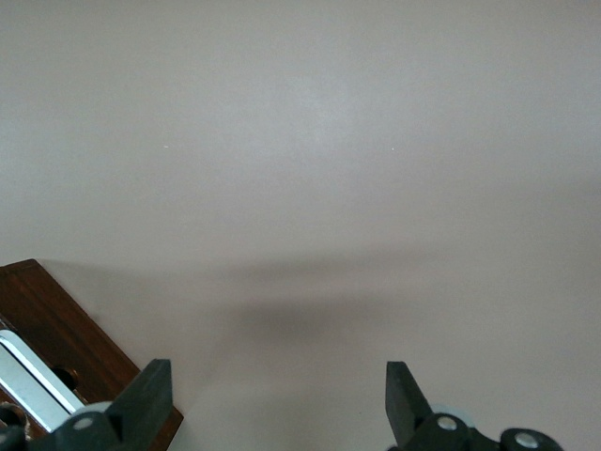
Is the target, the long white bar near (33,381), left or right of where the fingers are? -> Left
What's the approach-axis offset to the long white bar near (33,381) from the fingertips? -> 23.7 cm
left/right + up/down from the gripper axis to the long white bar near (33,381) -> Left 30.1 cm; down 16.5 cm
